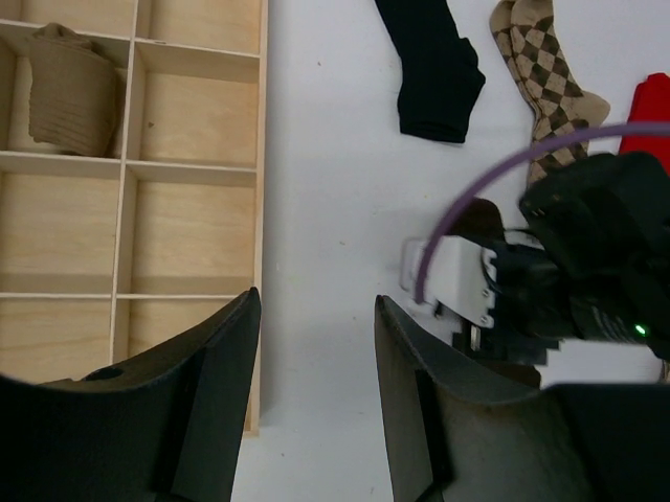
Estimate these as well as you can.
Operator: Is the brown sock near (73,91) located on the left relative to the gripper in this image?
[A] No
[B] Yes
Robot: [B]
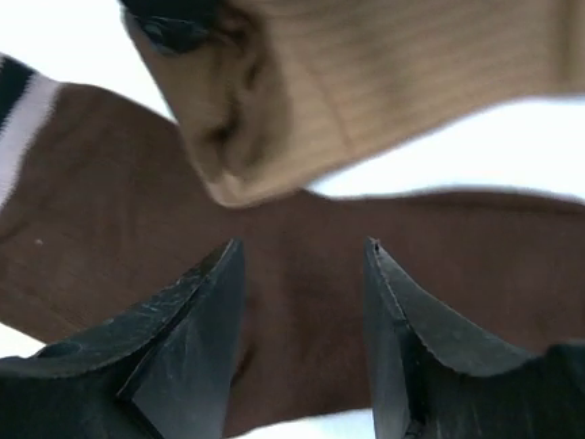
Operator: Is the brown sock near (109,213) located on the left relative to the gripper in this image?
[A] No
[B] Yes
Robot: [B]
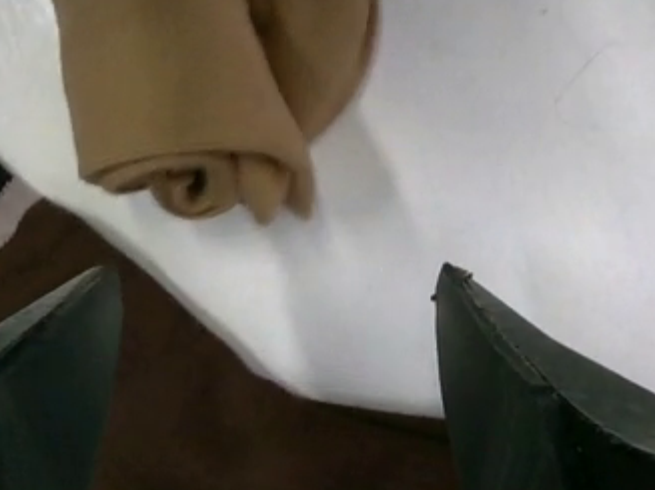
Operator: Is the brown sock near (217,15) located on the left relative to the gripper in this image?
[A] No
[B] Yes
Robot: [B]
